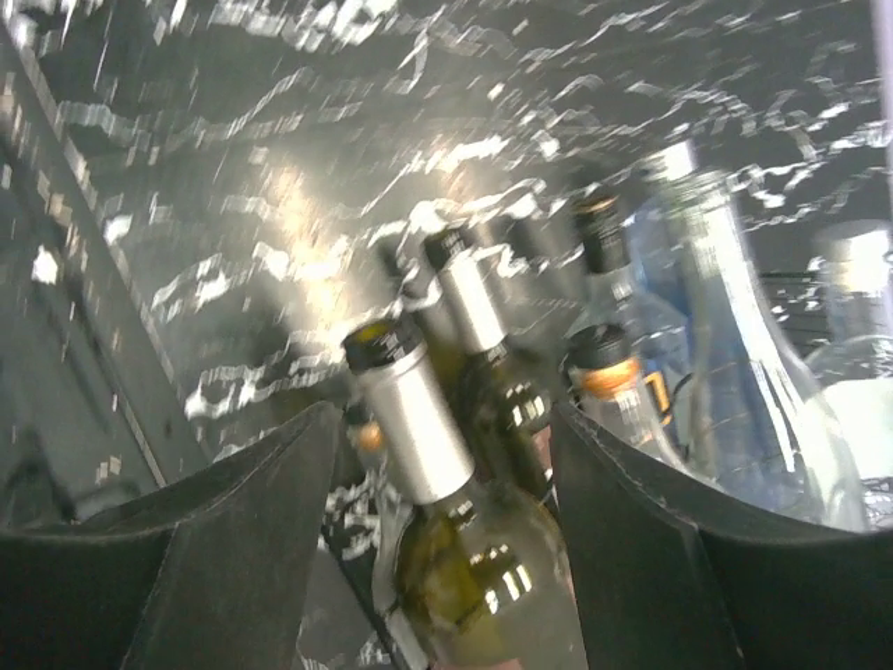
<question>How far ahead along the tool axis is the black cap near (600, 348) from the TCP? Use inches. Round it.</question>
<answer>3 inches</answer>
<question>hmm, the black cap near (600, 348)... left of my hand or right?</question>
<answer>Right</answer>
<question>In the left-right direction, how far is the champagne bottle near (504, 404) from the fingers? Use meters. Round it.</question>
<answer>0.04 meters right</answer>
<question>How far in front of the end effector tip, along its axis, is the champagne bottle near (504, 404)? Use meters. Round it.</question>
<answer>0.10 meters</answer>
